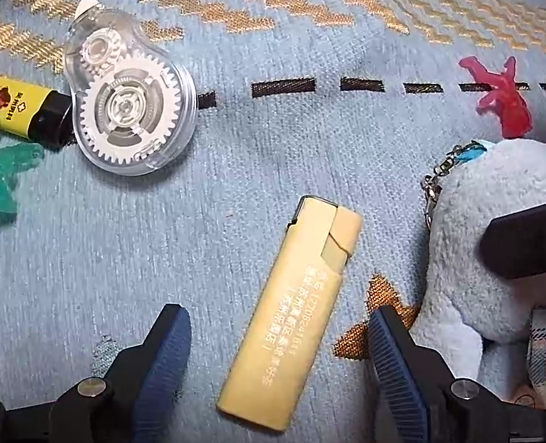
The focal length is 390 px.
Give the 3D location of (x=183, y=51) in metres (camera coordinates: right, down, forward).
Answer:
(-0.037, -0.069, 0.144)

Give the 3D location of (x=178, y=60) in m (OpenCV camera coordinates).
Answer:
(-0.038, -0.064, 0.141)

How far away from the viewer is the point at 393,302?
5.45 inches

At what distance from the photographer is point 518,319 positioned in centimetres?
10.2

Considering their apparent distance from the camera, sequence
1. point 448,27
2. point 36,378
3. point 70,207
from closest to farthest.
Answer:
point 36,378, point 70,207, point 448,27

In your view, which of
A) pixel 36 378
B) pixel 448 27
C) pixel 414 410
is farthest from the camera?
pixel 448 27

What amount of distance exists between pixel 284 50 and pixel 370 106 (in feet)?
0.148

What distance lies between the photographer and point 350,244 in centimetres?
13.4

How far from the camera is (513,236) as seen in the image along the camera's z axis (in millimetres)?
94

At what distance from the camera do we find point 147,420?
7.9 cm

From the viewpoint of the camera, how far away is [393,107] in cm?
16.9

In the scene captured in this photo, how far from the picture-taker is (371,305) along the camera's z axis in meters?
0.137

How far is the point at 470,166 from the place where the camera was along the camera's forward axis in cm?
11.4

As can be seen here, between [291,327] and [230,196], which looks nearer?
[291,327]

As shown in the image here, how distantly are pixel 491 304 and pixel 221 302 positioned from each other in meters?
0.089

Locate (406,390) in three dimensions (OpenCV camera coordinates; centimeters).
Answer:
(3.2, 4.1, 8.3)

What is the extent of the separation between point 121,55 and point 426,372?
14.2cm

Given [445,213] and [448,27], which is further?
[448,27]

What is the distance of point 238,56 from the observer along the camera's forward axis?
0.147m

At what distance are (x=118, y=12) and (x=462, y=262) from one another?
156 millimetres

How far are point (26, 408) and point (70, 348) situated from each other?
1.91 inches

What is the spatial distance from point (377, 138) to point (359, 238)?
0.152ft
